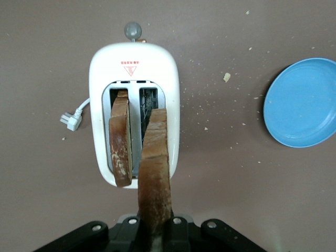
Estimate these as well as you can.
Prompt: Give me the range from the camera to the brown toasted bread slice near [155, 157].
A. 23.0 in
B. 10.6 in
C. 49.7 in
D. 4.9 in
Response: D

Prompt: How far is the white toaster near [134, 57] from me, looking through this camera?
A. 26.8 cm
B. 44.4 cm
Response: A

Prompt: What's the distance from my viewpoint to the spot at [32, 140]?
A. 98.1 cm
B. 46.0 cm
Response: B

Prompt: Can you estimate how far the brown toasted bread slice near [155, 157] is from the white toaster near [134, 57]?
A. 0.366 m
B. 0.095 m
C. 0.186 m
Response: C

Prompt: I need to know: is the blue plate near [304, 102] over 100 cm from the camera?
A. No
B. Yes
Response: A

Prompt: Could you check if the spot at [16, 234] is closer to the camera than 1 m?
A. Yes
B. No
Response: A

